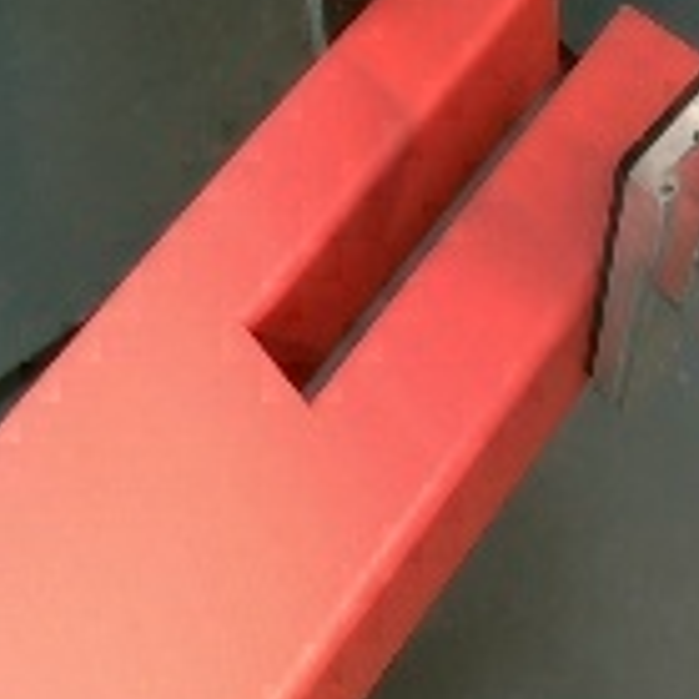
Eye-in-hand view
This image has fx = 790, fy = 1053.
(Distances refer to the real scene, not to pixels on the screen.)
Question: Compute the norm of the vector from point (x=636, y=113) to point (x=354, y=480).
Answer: approx 6.7cm

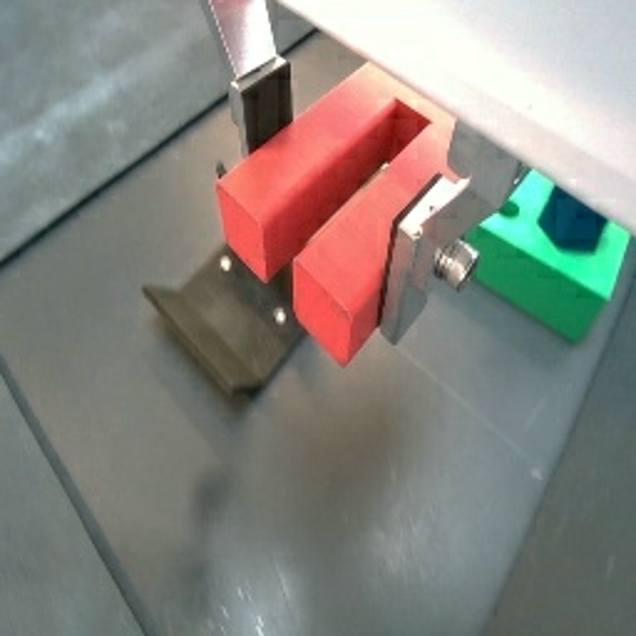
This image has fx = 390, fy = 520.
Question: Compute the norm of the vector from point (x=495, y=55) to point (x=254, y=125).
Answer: approx 10.1cm

